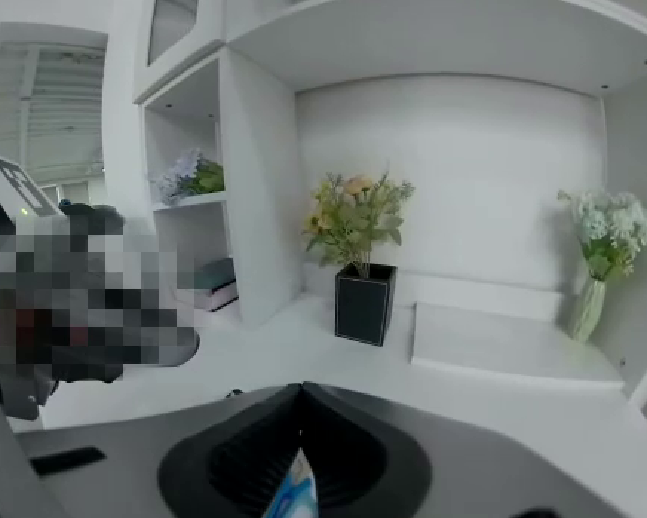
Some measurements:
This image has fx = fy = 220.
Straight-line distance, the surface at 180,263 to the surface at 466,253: 27 inches.
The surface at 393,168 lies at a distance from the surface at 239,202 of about 13 inches.
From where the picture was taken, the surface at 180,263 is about 20 inches away.
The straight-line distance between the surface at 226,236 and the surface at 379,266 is 19 inches.
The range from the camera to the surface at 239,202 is 14 inches.
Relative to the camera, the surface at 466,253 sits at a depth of 17 inches.
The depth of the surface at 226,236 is 26 inches.
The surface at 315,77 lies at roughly 16 inches from the camera.
